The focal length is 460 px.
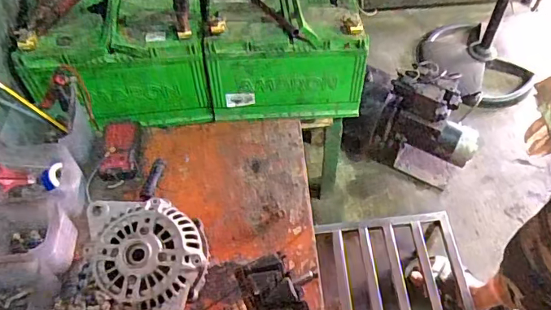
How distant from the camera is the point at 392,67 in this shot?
5.761ft

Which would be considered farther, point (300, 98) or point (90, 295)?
point (300, 98)

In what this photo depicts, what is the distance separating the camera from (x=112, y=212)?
2.126ft

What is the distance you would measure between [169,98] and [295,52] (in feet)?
0.857

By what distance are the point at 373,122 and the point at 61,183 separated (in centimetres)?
79.6

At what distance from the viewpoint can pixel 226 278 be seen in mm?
713

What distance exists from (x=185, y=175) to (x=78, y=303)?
0.288 metres

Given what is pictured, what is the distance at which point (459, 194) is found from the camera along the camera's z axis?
128.7cm

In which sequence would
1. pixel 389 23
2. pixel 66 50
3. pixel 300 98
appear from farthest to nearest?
1. pixel 389 23
2. pixel 300 98
3. pixel 66 50

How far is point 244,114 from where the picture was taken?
0.957 meters

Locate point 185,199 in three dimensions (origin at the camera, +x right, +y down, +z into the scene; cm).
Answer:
(-14.4, 7.3, 80.1)

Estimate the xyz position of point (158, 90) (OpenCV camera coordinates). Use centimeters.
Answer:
(-21.5, -12.2, 90.1)

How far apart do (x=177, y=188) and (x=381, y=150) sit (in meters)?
0.723

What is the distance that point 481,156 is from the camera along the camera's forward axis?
1.324m

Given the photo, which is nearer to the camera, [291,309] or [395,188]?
[291,309]

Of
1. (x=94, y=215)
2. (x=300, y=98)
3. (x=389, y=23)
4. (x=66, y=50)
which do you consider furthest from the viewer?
(x=389, y=23)

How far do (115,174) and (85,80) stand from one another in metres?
0.185

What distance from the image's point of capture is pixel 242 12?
88.0 cm

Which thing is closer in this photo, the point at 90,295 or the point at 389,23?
the point at 90,295

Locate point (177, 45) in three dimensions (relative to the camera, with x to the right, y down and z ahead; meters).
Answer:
(-0.168, -0.193, 0.828)

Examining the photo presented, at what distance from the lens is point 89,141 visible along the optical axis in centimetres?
89.0

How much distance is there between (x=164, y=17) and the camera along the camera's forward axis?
2.873 ft

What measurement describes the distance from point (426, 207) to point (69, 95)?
3.087ft
